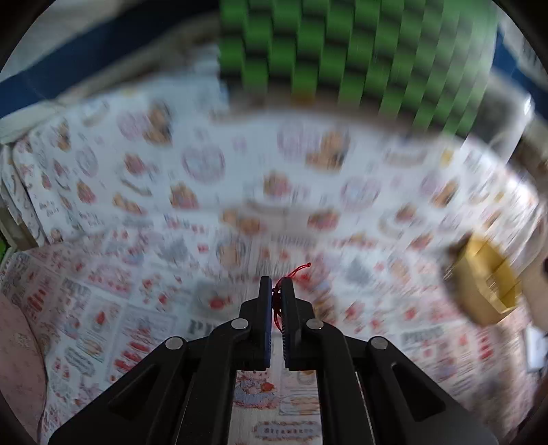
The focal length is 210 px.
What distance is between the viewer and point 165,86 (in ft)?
0.370

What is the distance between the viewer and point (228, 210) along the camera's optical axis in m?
0.193

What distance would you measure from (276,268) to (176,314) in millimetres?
92

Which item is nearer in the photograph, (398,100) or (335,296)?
(398,100)

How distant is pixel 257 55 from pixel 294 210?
0.133 metres

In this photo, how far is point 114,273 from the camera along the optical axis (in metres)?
0.159

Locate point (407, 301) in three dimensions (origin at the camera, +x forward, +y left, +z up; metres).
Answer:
(0.166, -0.131, -0.072)

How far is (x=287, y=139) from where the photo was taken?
141mm

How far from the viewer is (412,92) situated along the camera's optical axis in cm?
8.6

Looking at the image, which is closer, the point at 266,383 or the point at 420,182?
the point at 266,383

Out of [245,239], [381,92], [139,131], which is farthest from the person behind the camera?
[245,239]

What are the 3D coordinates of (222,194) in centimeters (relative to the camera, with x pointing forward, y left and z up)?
(17.9, 4.4, 2.9)

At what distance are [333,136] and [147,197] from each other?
18.0 centimetres

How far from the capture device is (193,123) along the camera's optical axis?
0.133 m

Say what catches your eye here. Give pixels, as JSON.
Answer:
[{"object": "red cord bracelet", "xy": [277, 303]}]

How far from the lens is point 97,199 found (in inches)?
7.06

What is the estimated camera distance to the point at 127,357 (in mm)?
108

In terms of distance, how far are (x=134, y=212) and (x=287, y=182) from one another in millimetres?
173
